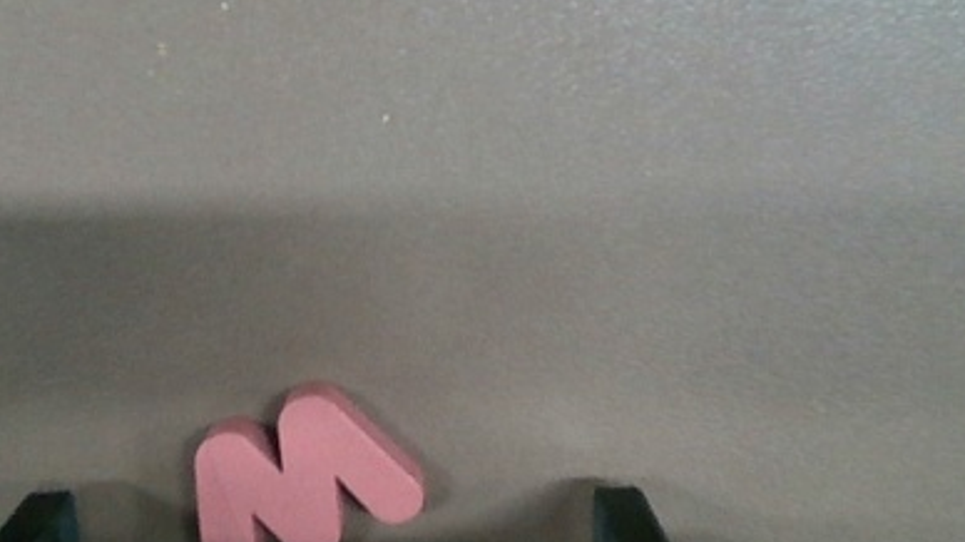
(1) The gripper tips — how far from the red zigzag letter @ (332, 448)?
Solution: 0.023 metres
